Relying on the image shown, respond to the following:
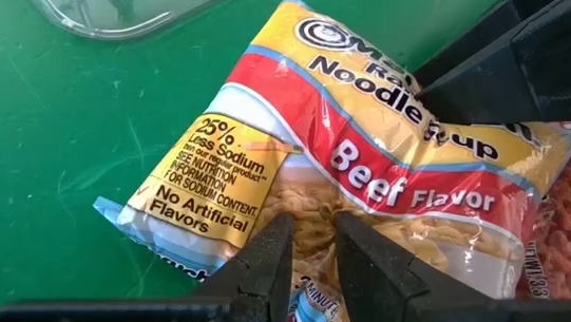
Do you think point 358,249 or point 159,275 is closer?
point 358,249

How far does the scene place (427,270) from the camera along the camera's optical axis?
68mm

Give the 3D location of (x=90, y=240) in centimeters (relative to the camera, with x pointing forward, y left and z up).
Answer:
(10.6, 6.1, -2.5)

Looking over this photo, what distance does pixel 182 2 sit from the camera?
14.0 cm

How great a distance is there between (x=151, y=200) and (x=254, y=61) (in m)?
0.054

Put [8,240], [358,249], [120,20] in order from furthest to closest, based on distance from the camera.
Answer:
[120,20] → [8,240] → [358,249]

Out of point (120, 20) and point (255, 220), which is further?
point (120, 20)

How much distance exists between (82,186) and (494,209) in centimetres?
13.1

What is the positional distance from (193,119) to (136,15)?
0.049 metres

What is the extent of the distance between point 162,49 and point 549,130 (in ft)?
0.492

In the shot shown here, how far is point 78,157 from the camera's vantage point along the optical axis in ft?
0.367

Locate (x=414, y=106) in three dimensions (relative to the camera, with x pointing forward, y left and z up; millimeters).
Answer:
(115, -43, 18)

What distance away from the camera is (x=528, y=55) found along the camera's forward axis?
97 millimetres

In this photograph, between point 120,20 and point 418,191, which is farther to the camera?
point 120,20

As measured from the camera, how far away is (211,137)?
0.328 ft

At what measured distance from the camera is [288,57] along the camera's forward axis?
114 mm

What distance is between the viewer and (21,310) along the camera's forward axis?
3.5cm

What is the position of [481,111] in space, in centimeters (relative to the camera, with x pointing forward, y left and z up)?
(10.8, -6.2, 1.6)

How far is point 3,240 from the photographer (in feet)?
0.326

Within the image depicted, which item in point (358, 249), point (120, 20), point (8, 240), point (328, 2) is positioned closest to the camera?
point (358, 249)

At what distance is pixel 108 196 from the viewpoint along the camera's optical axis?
0.364 ft

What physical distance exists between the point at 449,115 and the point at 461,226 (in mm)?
37

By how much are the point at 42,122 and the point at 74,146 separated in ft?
0.042
